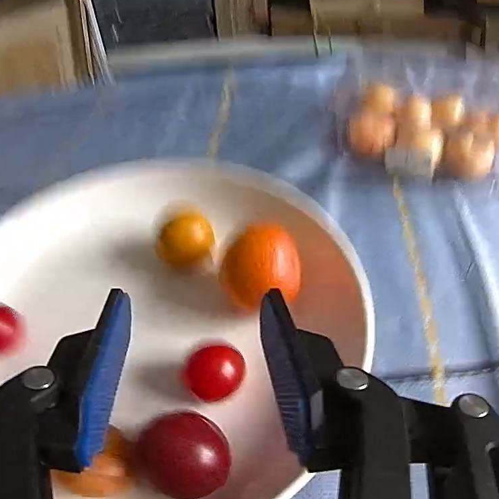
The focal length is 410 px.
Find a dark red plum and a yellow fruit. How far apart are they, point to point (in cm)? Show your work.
Dark red plum: pixel (184, 456), depth ≈ 13.5 cm
Yellow fruit: pixel (185, 238), depth ≈ 24.2 cm
Difference across the image ≈ 7.5 cm
Depth difference = 24.2 − 13.5 = 10.7 cm
Straight-line distance = √(difference across the image² + depth difference²) = √(7.5² + 10.7²) = 13.1 cm
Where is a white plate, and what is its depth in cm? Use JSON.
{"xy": [66, 241], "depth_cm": 28.9}
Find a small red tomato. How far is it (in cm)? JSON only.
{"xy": [214, 372], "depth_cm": 17.3}
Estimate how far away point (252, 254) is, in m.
0.203
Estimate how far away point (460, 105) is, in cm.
29.8
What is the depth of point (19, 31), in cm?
119.1
